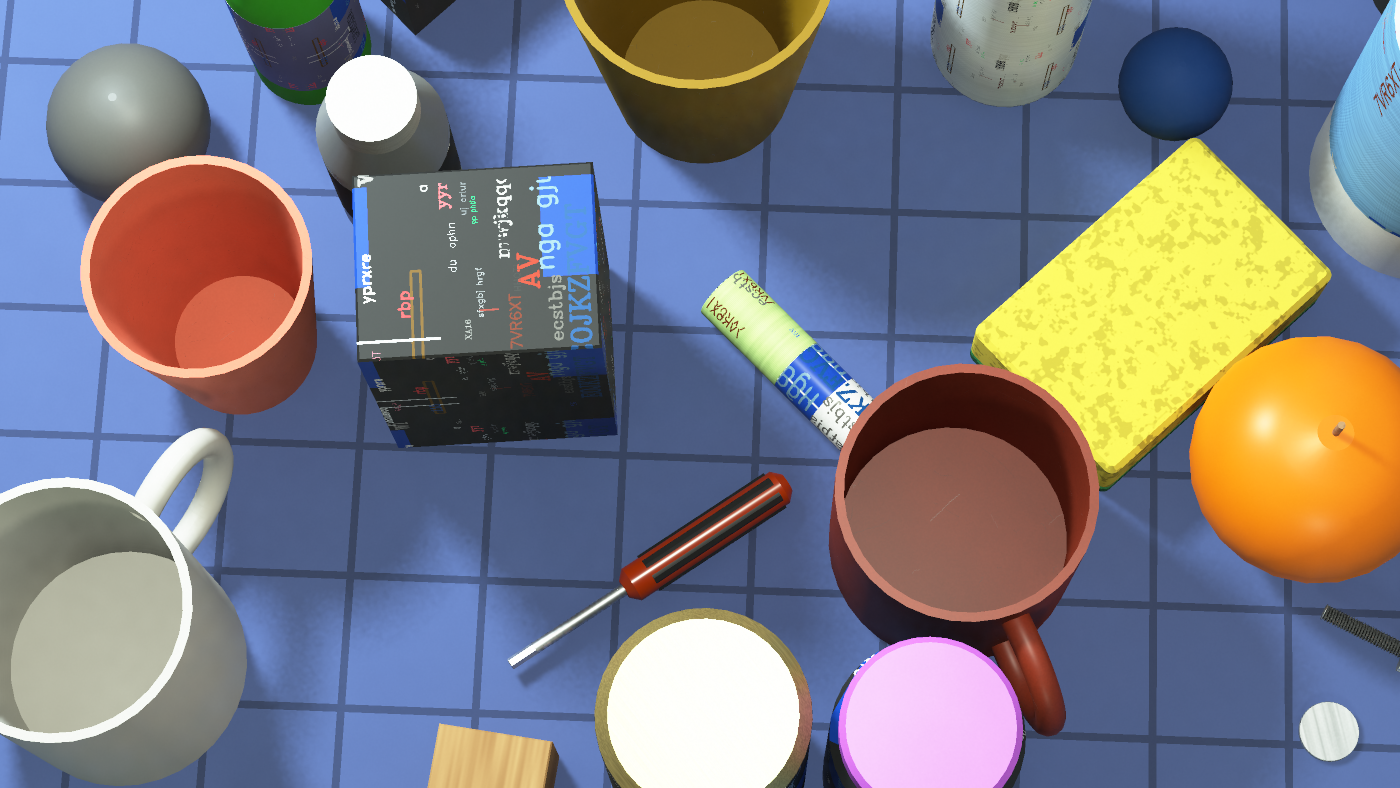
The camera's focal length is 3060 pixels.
**Question:** Guess how far the battery @ column 787, row 356 is from the lens. [meters]
**Answer:** ~1.05 metres.

**Question:** Need depth of the screwdriver @ column 681, row 551 from the camera. [meters]
**Answer:** ~1.05 metres.

**Question:** What depth does the camera see the mug @ column 117, row 622 at? [meters]
**Answer:** ~1.05 metres.

